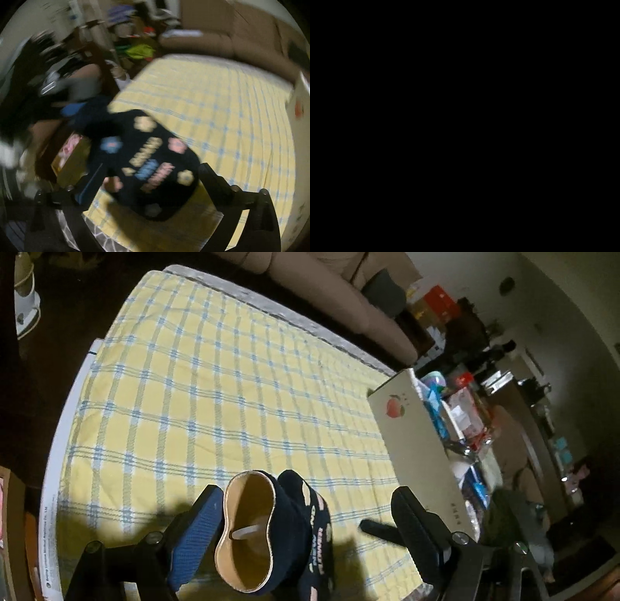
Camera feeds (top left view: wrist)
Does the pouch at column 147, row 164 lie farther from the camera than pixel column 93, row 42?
no
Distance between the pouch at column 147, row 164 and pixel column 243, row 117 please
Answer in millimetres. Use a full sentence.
As the crow flies, the pouch at column 147, row 164 to pixel column 243, row 117 is 209 millimetres.
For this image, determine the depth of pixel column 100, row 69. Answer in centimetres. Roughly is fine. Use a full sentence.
Along the camera's viewing axis, pixel column 100, row 69 is 67 centimetres out.
